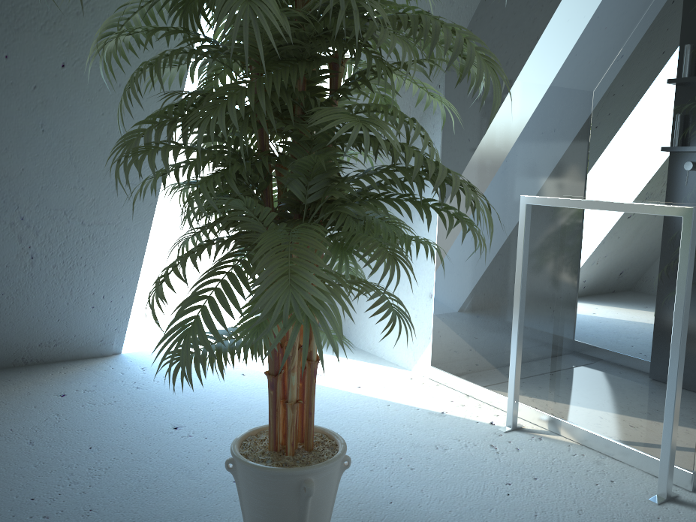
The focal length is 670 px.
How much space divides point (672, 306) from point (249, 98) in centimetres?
147

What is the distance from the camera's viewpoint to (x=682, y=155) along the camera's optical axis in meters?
1.99

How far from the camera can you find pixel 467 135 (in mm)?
2744

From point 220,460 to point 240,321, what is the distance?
91 cm

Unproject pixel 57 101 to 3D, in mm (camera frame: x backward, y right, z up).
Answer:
(-2192, -958, 527)

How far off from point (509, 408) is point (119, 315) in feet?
5.83

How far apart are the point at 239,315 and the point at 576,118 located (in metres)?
2.13

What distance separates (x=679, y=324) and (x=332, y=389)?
1.43 m

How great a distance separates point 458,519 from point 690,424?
0.78 m

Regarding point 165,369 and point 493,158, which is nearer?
point 493,158

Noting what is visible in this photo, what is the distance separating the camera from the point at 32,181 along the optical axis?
2370 mm

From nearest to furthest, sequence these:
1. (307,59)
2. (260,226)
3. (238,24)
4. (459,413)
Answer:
(238,24), (260,226), (307,59), (459,413)

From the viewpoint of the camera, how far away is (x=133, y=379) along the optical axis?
2890 mm

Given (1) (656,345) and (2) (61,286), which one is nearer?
(1) (656,345)

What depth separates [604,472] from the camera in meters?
2.13

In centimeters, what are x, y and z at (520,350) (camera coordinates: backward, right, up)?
(-242, 63, -32)

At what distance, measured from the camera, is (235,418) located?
2486mm

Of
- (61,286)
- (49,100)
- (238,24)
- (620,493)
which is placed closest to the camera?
(238,24)

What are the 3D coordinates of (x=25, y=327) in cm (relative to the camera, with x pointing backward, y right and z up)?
(-287, -138, -28)

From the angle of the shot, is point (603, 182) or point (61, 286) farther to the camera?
point (61, 286)

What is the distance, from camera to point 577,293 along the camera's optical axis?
7.64ft

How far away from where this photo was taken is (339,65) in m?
1.36

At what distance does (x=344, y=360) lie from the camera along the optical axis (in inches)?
129
